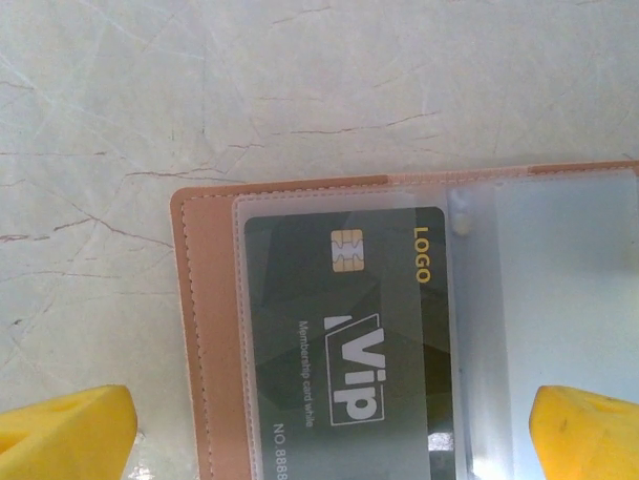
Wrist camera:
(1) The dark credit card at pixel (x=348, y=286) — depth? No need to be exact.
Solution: 111 mm.
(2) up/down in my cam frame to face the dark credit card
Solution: Up.
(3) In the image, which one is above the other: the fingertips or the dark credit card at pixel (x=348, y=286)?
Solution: The dark credit card at pixel (x=348, y=286).
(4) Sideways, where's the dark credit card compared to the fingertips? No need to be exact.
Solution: Right 4 mm.
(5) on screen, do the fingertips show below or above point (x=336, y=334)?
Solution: Below.
